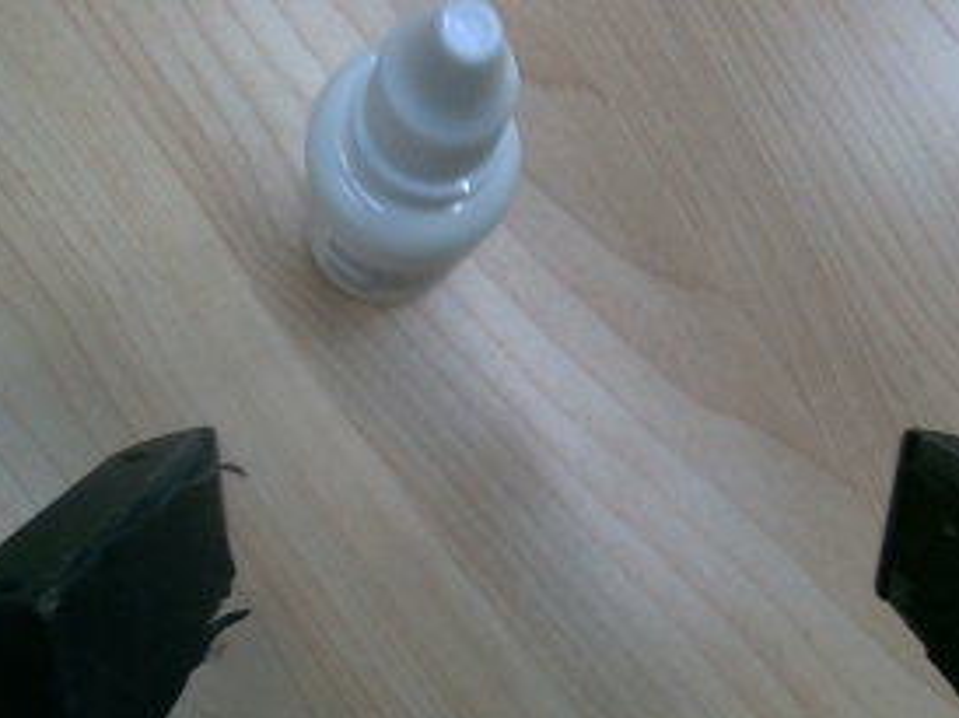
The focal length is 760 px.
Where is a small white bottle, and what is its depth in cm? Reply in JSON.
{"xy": [411, 155], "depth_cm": 9.4}
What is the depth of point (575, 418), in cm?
16.2
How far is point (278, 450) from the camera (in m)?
0.148
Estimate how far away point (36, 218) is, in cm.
13.8
